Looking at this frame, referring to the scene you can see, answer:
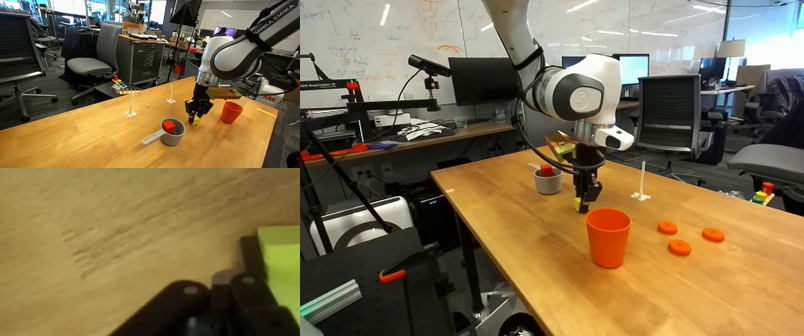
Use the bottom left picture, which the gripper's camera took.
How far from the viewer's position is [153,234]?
0.560ft

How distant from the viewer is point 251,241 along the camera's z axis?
0.507 ft

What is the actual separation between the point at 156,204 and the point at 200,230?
22 mm

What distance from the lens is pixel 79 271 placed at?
17.8cm

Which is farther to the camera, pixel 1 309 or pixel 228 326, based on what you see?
pixel 1 309

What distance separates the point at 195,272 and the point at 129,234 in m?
0.033

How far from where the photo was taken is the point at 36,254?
6.93 inches

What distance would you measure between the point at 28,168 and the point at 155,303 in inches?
3.35

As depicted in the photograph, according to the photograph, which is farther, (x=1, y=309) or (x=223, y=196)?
(x=1, y=309)

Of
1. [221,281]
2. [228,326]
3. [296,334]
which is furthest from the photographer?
[221,281]

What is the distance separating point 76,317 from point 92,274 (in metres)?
0.021

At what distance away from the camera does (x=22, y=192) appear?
169 millimetres

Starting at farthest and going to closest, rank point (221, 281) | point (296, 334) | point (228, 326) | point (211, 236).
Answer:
point (211, 236) → point (221, 281) → point (228, 326) → point (296, 334)

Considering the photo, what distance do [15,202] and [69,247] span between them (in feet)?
0.091

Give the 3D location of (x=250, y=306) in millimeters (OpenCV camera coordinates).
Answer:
(28, 15, 109)

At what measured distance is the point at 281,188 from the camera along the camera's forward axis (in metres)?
0.161

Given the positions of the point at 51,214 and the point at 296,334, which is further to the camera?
the point at 51,214

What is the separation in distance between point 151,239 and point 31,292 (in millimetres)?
56

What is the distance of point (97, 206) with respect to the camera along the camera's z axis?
0.553 feet

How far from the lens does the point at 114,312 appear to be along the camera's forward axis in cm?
18.2

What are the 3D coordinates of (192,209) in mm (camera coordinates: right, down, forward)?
(18, -18, 166)

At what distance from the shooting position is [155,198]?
0.544 feet

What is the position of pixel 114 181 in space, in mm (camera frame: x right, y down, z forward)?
(-14, -29, 165)
